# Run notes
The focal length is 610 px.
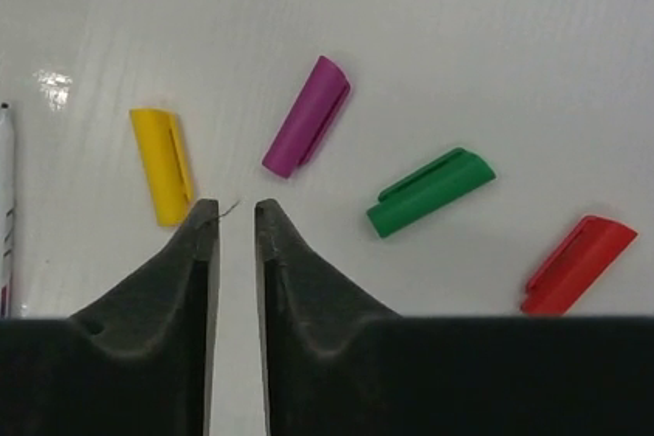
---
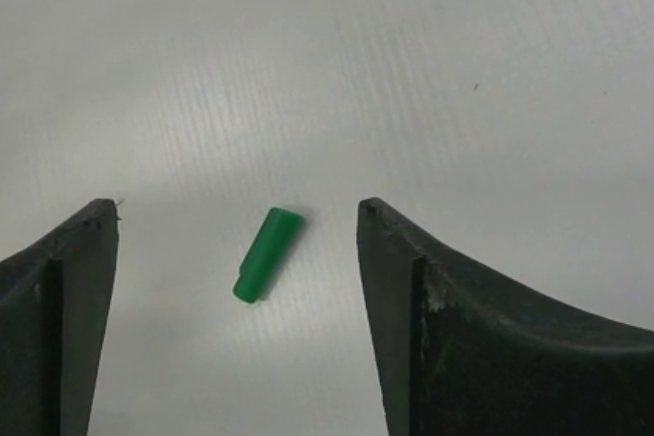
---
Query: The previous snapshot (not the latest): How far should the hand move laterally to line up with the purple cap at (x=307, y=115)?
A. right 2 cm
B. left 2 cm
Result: A
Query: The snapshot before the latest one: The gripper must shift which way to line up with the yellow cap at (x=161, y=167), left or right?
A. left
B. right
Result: A
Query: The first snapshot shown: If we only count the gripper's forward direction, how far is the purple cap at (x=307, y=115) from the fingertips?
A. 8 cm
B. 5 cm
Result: B
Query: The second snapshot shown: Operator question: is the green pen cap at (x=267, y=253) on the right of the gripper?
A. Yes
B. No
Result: A
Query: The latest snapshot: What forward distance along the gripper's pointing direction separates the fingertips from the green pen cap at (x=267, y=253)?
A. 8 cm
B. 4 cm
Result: B
